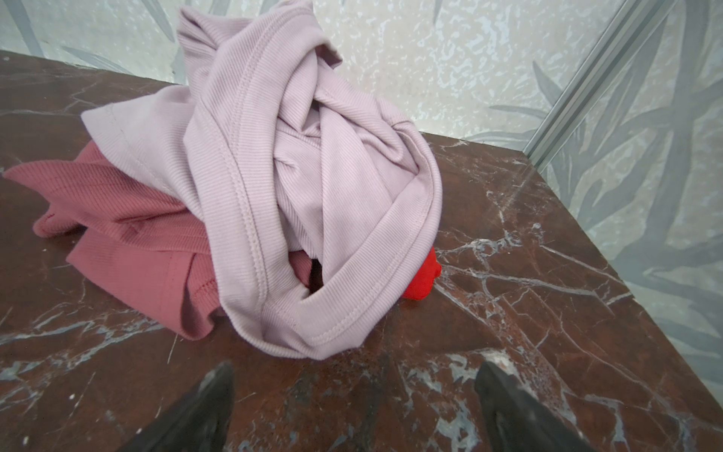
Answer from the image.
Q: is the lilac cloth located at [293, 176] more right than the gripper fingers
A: no
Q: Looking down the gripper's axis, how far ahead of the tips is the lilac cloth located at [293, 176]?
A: ~0.072 m
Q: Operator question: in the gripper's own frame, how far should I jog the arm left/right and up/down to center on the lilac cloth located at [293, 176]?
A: left by 0.030 m, then up by 0.049 m
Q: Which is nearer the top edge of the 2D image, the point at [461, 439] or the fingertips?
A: the fingertips
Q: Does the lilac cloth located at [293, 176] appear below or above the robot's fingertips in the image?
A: above
